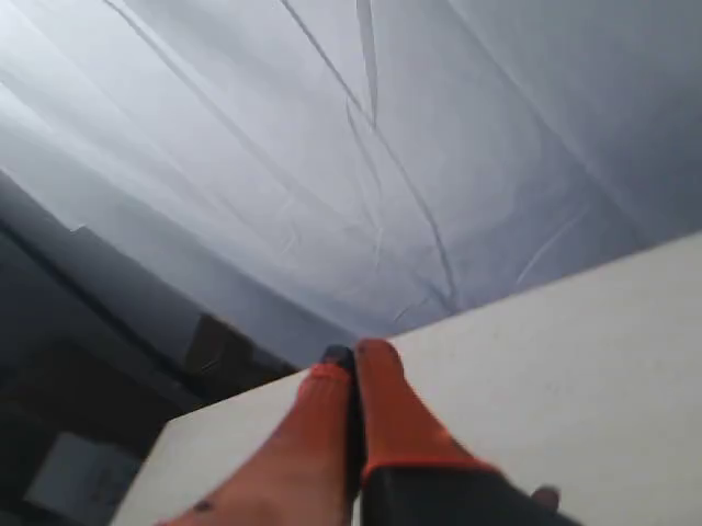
From where this photo was taken, how far away is the surface at 211,259? Reply in plain English.
That's 82.5 cm.

what is distance of the surface at 80,494 to the camera
Reply in plain English.
It's roughly 138.3 cm from the lens.

Camera-to-surface at 282,505 range? Reply in plain English.
About 6.3 cm.

Give an estimate of the distance between the surface at 338,445 and the surface at 405,396. Reply in plain English.
approx 1.8 cm

Compute the depth of the surface at 405,396 in camera coordinates. Reply in plain English.
Roughly 9.3 cm.

From the camera's point of view, is the surface at 338,445 or the surface at 138,279 farther away? Reply in plain English.
The surface at 138,279, it's more distant.

Estimate how far from the lens the surface at 637,432 is. Reply in plain English.
Close to 32.4 cm.

Estimate the real-world distance between the surface at 211,259 and the surface at 282,505. Reply in plain English.
It comes to 78.9 cm.

